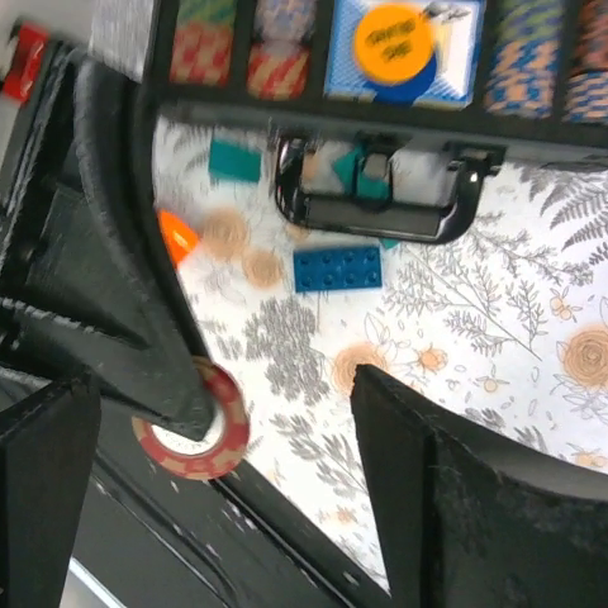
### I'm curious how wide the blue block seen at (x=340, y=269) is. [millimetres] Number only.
30

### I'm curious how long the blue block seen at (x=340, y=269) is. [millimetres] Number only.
63

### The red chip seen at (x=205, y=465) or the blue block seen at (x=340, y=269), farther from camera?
blue block

